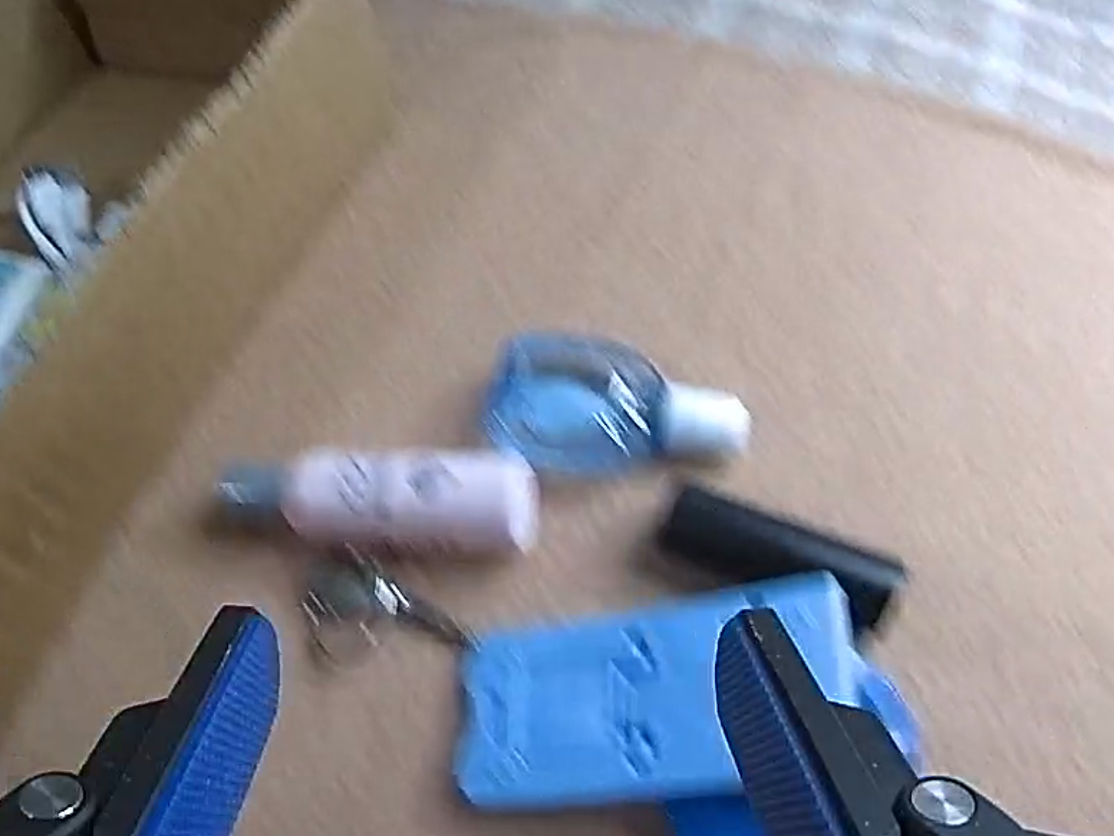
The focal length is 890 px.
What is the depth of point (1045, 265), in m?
0.202
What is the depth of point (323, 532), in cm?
19.2
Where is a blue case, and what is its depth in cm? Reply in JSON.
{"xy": [597, 710], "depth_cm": 16.2}
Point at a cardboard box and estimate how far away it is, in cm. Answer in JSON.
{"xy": [206, 73], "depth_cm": 29.9}
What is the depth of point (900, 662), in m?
0.165
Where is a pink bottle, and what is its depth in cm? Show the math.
Pixel: (414, 502)
Endpoints: (378, 454), (378, 545)
Size in pixels = 545 - 454 = 91 px
Actual size: about 1.9 cm
Depth = focal length * actual size / size in pixels = 890 * 1.9 / 91 = 18.6 cm
